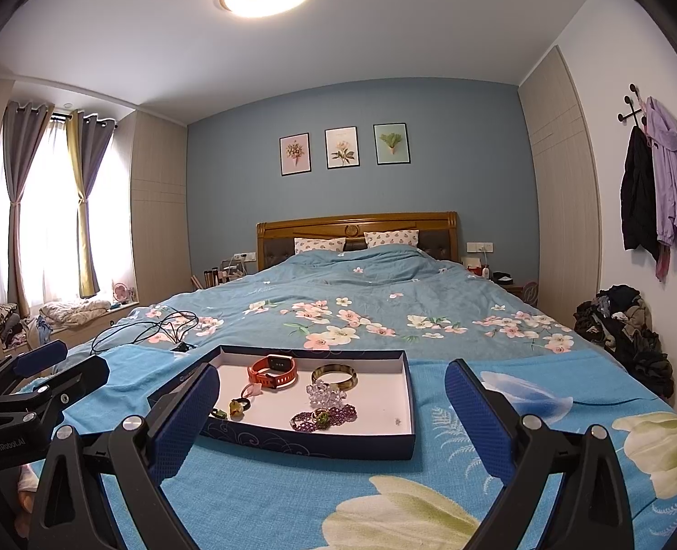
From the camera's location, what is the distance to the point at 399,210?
7.662 feet

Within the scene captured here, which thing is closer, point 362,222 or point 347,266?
point 347,266

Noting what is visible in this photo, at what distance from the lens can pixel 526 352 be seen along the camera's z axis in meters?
0.531

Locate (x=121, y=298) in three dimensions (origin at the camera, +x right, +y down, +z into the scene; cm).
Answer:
(-200.8, 19.4, 201.3)

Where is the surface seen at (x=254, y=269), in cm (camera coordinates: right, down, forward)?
(-82.8, -6.2, 265.9)

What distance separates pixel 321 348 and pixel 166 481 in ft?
1.534

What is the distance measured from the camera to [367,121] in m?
2.267

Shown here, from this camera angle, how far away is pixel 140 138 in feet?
6.399

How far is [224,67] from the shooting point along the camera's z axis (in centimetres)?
171.0

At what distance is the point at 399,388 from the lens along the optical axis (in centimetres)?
33.0

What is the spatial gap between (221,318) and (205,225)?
6.845 feet

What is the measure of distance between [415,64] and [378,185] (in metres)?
1.222

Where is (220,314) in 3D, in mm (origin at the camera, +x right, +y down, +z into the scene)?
(-481, 161, 1063)

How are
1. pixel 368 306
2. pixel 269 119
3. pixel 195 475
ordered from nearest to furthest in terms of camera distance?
1. pixel 195 475
2. pixel 368 306
3. pixel 269 119

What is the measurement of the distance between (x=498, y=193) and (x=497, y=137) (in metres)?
0.549

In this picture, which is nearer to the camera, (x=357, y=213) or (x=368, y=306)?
(x=368, y=306)

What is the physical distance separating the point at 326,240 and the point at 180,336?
1.615 meters

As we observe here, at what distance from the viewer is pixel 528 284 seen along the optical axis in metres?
2.170

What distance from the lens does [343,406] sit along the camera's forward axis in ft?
0.978

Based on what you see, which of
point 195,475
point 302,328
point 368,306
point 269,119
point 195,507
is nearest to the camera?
point 195,507

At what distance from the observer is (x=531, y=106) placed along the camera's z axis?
5.747 ft

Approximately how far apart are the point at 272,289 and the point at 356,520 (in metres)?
1.132

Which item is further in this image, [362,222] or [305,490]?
[362,222]
